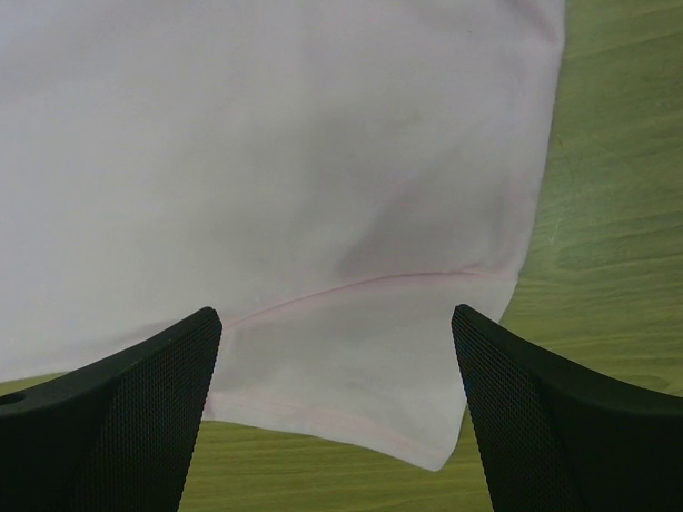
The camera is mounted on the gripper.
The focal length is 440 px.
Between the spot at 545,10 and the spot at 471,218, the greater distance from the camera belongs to the spot at 471,218.
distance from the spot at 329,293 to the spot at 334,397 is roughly 0.07 meters
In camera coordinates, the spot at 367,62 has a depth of 0.19 meters.
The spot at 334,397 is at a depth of 0.26 meters.
